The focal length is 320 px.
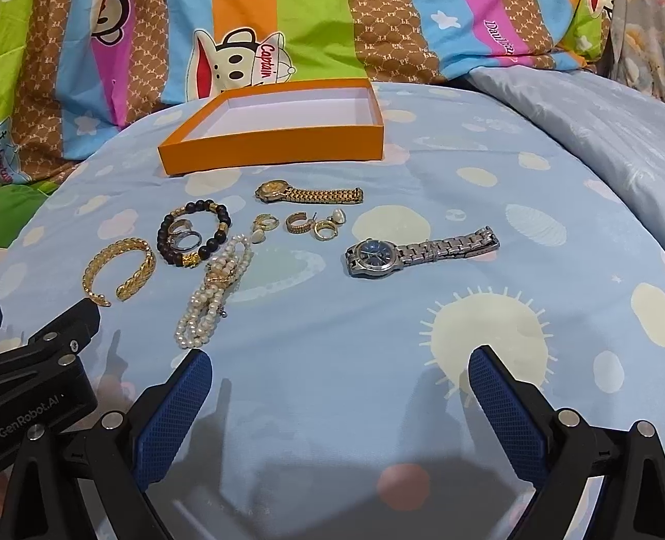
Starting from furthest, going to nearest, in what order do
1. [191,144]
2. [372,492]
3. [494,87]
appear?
[494,87]
[191,144]
[372,492]

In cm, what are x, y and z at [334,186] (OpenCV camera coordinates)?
(0.1, -6.2, 23.2)

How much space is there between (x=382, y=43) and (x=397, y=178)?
0.460m

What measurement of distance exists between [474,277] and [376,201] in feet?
0.288

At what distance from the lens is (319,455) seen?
107mm

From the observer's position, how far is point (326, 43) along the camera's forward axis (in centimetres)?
51.1

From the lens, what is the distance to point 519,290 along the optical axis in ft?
0.505

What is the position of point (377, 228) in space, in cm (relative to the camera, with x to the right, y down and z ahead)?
(2.8, -2.6, 19.6)

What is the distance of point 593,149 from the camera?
246 millimetres

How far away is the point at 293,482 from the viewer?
100 mm

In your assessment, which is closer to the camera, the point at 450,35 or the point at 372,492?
the point at 372,492

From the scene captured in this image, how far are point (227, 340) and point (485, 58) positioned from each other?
664 mm

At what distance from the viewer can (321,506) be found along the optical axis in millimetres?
93

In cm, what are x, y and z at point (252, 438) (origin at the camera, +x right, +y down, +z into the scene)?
(-3.2, 6.7, 11.3)

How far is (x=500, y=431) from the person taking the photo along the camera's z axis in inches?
3.12

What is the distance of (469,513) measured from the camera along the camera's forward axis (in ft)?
0.276

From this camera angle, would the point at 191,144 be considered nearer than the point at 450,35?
Yes

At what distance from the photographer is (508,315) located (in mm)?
143

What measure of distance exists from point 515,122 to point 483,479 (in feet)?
1.371

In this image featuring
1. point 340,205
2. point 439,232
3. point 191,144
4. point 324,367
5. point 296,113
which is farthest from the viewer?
point 296,113

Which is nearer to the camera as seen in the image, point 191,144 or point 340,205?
point 340,205

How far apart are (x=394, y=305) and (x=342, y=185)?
0.374 ft

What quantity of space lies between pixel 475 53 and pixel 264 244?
23.31 inches
